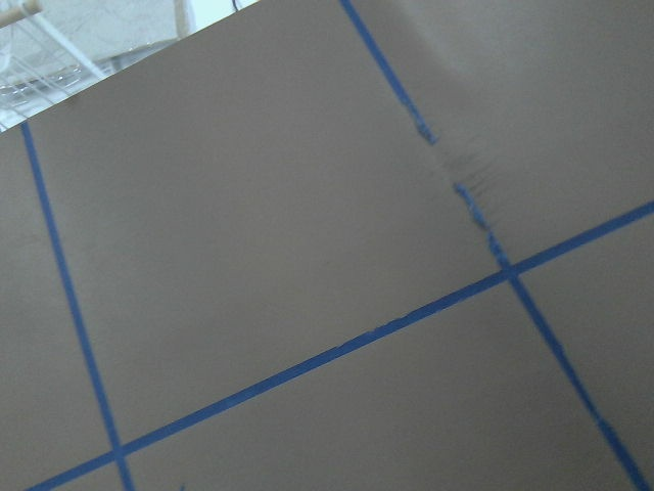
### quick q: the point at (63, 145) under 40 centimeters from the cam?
nope

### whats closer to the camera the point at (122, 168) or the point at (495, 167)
Going with the point at (495, 167).

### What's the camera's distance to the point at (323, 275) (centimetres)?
About 45.3 centimeters from the camera.

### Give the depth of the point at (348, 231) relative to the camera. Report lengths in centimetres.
About 45.9 centimeters.

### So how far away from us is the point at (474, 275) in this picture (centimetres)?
I'd estimate 42.8 centimeters.

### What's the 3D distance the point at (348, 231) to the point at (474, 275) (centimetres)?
Around 12.3 centimeters.

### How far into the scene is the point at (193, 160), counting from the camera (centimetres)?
Depth: 51.0 centimeters.

